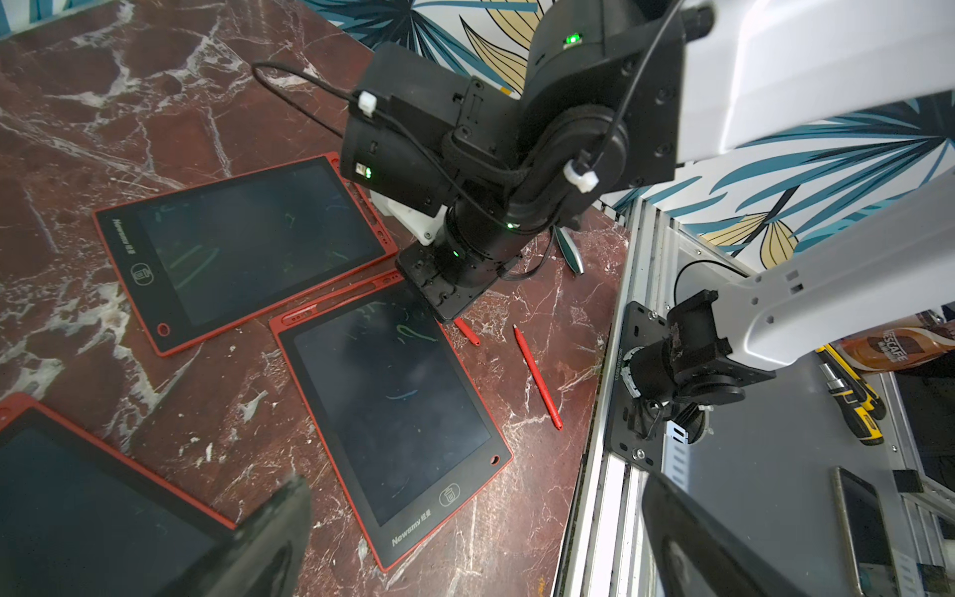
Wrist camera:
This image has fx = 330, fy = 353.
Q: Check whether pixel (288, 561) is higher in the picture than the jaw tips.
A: No.
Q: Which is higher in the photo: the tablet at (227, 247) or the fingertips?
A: The tablet at (227, 247).
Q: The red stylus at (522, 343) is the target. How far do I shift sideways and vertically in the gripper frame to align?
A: 5.4 cm to the right, 13.3 cm down.
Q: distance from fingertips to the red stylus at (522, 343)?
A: 30.0 cm.
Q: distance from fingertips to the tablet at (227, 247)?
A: 34.1 cm.
